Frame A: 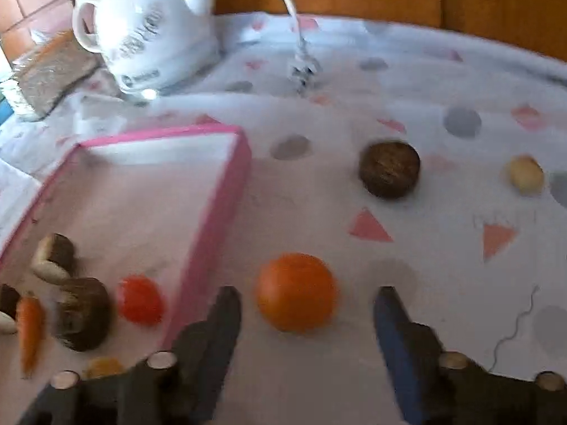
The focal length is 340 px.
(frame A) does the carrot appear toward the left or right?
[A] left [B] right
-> A
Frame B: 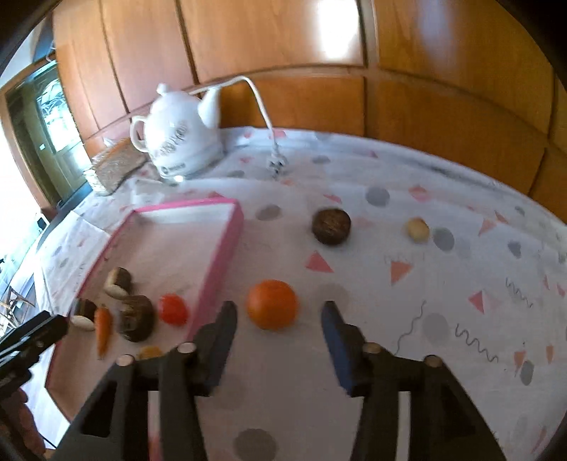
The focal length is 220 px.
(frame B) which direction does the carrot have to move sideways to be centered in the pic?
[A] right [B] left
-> A
